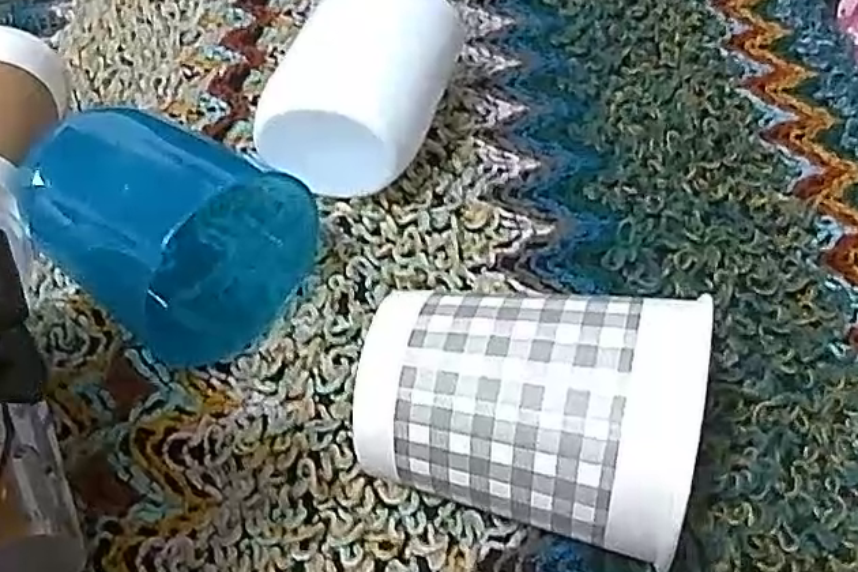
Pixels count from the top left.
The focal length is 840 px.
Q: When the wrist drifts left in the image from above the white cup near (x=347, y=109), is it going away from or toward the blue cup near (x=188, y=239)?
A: toward
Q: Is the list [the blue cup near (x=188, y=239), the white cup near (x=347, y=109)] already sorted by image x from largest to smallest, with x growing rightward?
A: no
